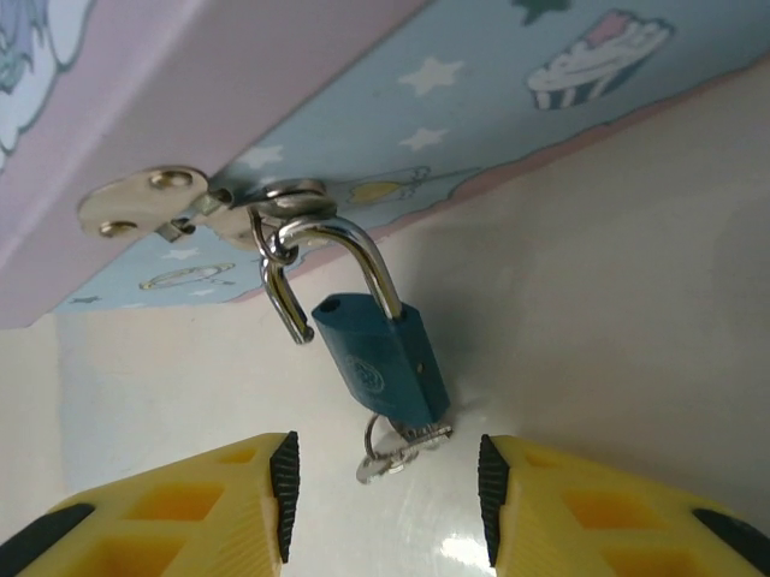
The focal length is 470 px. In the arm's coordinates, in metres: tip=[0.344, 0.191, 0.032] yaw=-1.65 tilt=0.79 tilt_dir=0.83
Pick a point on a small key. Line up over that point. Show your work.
Small key: pixel (426, 436)
Where the gripper would land: (427, 440)
Offset right in the picture ≈ -0.001 m
Offset up in the picture ≈ 0.001 m
Picture right, in the arm's axes = (cos(yaw), sin(yaw)) = (cos(-1.65), sin(-1.65)) = (-0.079, -0.997)
Picture up, in the arm's axes = (-sin(yaw), cos(yaw)) = (0.997, -0.079)
Move = offset right × picture right + offset up × picture up = -0.001 × (-0.079, -0.997) + 0.001 × (0.997, -0.079) = (0.001, 0.001) m
New position = tip + move = (0.344, 0.191) + (0.001, 0.001) = (0.345, 0.192) m
Distance to move = √(0.001² + 0.001²) = 0.001 m
Lined up already (within 0.02 m)? 0.001 < 0.02, so yes
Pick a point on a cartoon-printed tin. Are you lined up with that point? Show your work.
Cartoon-printed tin: pixel (505, 108)
Where the gripper would land: (427, 440)
Offset right in the picture ≈ 0.028 m
Offset up in the picture ≈ 0.060 m
Picture right, in the arm's axes = (cos(yaw), sin(yaw)) = (cos(-1.65), sin(-1.65)) = (-0.079, -0.997)
Picture up, in the arm's axes = (-sin(yaw), cos(yaw)) = (0.997, -0.079)
Move = offset right × picture right + offset up × picture up = 0.028 × (-0.079, -0.997) + 0.060 × (0.997, -0.079) = (0.058, -0.033) m
New position = tip + move = (0.344, 0.191) + (0.058, -0.033) = (0.402, 0.158) m
Distance to move = √(0.058² + (-0.033)²) = 0.067 m
Lined up (within 0.02 m)? 0.067 ≥ 0.02, so no
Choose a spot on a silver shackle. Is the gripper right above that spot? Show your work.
Silver shackle: pixel (361, 259)
Where the gripper would land: (427, 440)
Offset right in the picture ≈ 0.003 m
Offset up in the picture ≈ 0.039 m
Picture right, in the arm's axes = (cos(yaw), sin(yaw)) = (cos(-1.65), sin(-1.65)) = (-0.079, -0.997)
Picture up, in the arm's axes = (-sin(yaw), cos(yaw)) = (0.997, -0.079)
Move = offset right × picture right + offset up × picture up = 0.003 × (-0.079, -0.997) + 0.039 × (0.997, -0.079) = (0.039, -0.006) m
New position = tip + move = (0.344, 0.191) + (0.039, -0.006) = (0.383, 0.185) m
Distance to move = √(0.039² + (-0.006)²) = 0.039 m
Lined up (within 0.02 m)? 0.039 ≥ 0.02, so no
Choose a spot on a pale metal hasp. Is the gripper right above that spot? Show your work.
Pale metal hasp: pixel (144, 198)
Where the gripper would land: (427, 440)
Offset right in the picture ≈ -0.011 m
Offset up in the picture ≈ 0.047 m
Picture right, in the arm's axes = (cos(yaw), sin(yaw)) = (cos(-1.65), sin(-1.65)) = (-0.079, -0.997)
Picture up, in the arm's axes = (-sin(yaw), cos(yaw)) = (0.997, -0.079)
Move = offset right × picture right + offset up × picture up = -0.011 × (-0.079, -0.997) + 0.047 × (0.997, -0.079) = (0.048, 0.007) m
New position = tip + move = (0.344, 0.191) + (0.048, 0.007) = (0.392, 0.198) m
Distance to move = √(0.048² + 0.007²) = 0.049 m
Lined up (within 0.02 m)? 0.049 ≥ 0.02, so no
